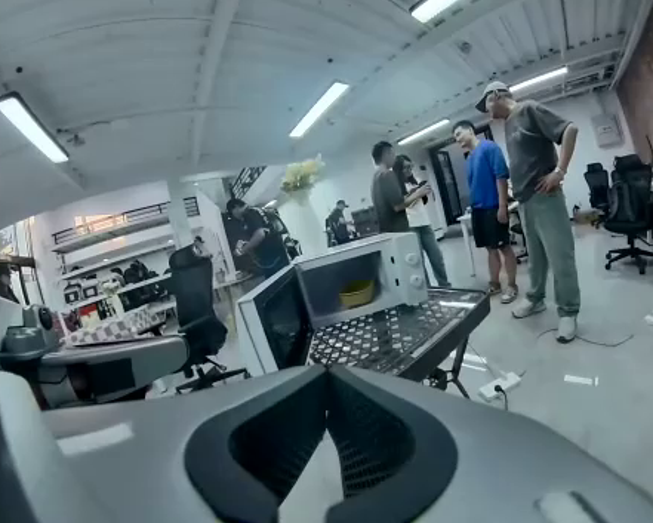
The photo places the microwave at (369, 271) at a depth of 2.9 feet.
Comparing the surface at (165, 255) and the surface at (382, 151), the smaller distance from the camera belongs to the surface at (382, 151).
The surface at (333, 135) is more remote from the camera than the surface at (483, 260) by 3.7 feet.
